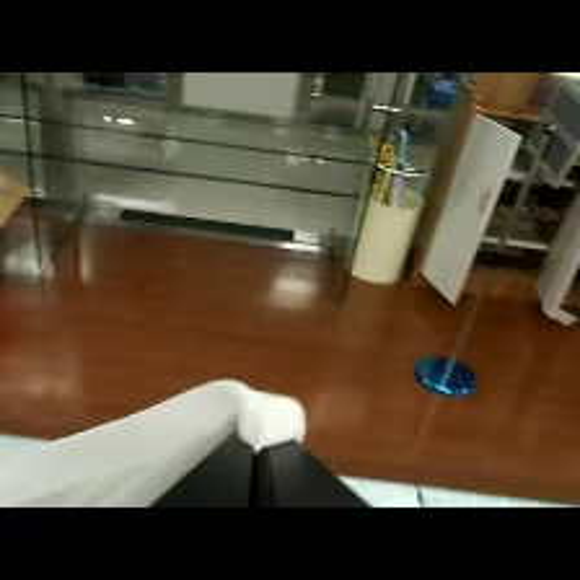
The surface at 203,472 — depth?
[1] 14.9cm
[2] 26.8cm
[1] 14.9cm
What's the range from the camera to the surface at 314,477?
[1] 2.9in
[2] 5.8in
[2] 5.8in
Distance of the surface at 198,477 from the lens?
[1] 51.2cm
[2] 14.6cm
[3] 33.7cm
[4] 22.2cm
[2] 14.6cm
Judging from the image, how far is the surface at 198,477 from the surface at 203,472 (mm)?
3mm.
